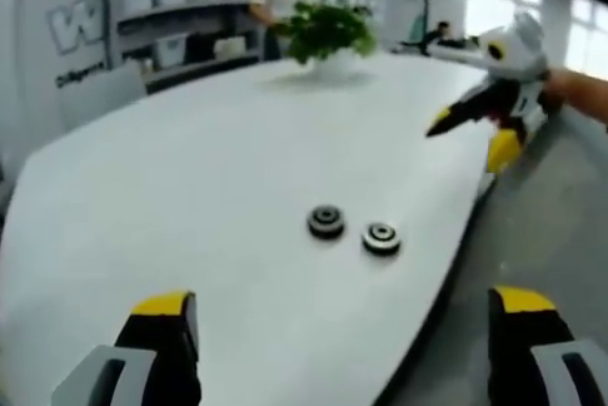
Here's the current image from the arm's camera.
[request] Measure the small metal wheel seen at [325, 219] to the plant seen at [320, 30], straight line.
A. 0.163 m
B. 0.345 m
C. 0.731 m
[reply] C
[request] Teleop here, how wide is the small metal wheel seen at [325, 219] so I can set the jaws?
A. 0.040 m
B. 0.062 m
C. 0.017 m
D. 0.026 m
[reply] A
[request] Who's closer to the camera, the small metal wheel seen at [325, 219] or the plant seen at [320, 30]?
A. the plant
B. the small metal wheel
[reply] B
